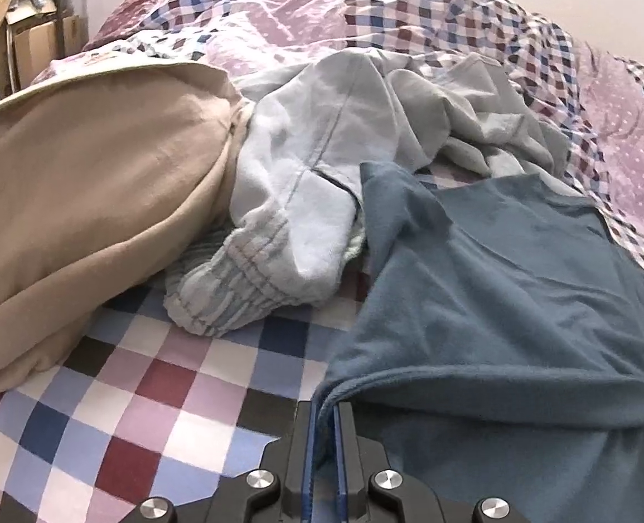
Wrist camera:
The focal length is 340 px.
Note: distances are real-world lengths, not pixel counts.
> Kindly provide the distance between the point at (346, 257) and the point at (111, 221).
approx. 11.8 centimeters
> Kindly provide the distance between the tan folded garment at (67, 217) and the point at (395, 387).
approx. 15.0 centimeters
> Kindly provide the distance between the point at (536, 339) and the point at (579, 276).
approx. 9.7 centimeters
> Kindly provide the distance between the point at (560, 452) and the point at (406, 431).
approx. 7.8 centimeters
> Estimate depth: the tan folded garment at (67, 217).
approx. 11.3 centimeters
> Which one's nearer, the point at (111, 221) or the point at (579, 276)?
the point at (111, 221)
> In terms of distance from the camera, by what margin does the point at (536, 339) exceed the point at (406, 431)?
approx. 3.5 centimeters
